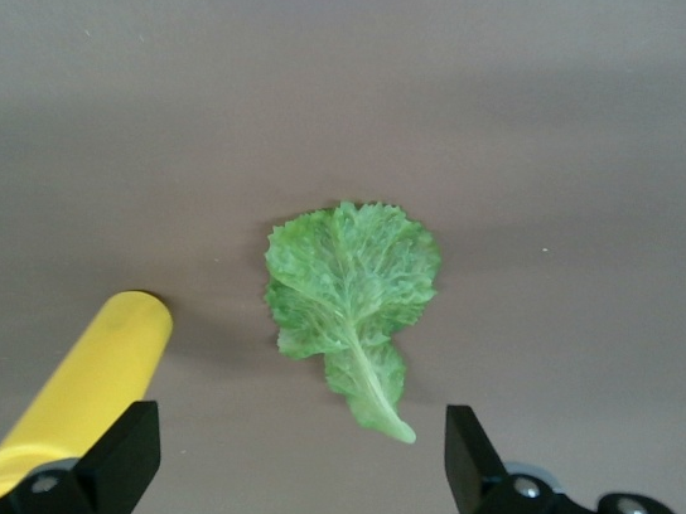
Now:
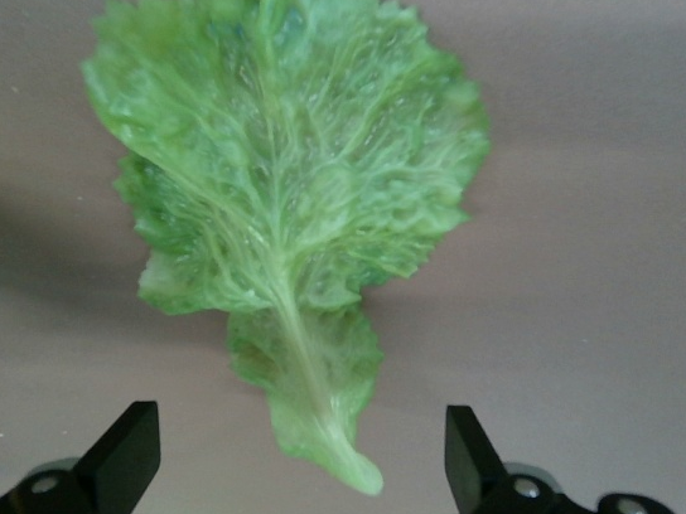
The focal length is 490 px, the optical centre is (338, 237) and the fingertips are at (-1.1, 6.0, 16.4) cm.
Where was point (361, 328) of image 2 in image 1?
[392, 354]
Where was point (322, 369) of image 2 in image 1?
[376, 378]
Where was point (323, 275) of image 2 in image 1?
[370, 329]
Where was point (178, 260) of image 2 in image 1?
[294, 331]
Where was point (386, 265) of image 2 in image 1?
[401, 319]
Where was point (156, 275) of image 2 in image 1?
[285, 340]
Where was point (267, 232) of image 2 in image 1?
[344, 312]
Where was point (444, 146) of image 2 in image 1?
[420, 262]
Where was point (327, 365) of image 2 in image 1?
[378, 376]
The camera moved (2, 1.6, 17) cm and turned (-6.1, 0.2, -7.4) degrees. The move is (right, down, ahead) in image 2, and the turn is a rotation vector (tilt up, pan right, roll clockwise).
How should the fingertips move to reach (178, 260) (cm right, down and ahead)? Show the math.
Match in image 1: (294, 331)
Lens distortion: small
Without the rotation = (294, 331) rotated by (6.1, -0.2, 7.4) degrees = (285, 272)
Shift in x = 285 - 178 = 107 px
Pixels from centre = 285 - 338 = -53 px
Depth = (focal length × move right - pixels from centre × move ahead) / shift = (490 × 2 - (-53) × 17) / 107 = (980 - (-901)) / 107 = 1881 / 107 = 17.6 cm
Right of the camera = (x - centre x) × depth / focal length = (178 - 338) × 17.6 / 490 = -5.7 cm
Down from the camera = (y - centre y) × depth / focal length = (260 - 237) × 17.6 / 490 = 0.8 cm
Offset = (right, down, depth) - fingertips = (-5.7, 0.8, 17.6) - (-1.1, 6.0, 16.4) = (-4.6, -5.2, 1.2) cm
Between the fingers? no
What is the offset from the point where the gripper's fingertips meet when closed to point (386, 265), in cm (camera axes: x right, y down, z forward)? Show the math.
Match in image 1: (401, 319)
Lens distortion: small
Without the rotation = (401, 319) rotated by (6.1, -0.2, 7.4) degrees = (391, 273)
Shift in y = 273 - 265 = 8 px, too small to triangulate
Estimated depth ≈ 16.8 cm
Right of the camera = (x - centre x) × depth / focal length = (386 - 338) × 16.8 / 490 = 1.6 cm
Down from the camera = (y - centre y) × depth / focal length = (265 - 237) × 16.8 / 490 = 1.0 cm
Offset = (right, down, depth) - fingertips = (1.6, 1.0, 16.8) - (-1.1, 6.0, 16.4) = (2.7, -5.0, 0.4) cm
Between the fingers? no
